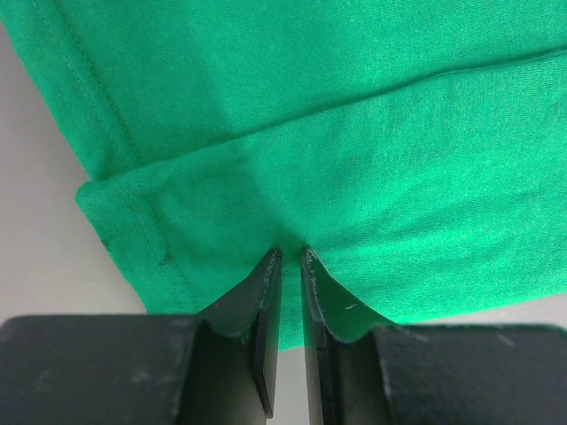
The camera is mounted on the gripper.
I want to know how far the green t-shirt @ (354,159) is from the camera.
127 millimetres

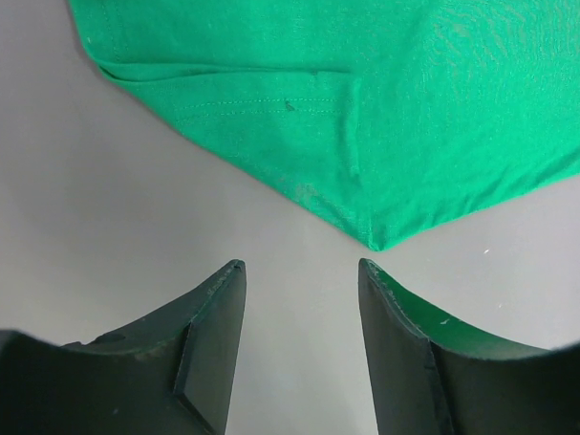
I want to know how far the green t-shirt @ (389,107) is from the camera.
223 millimetres

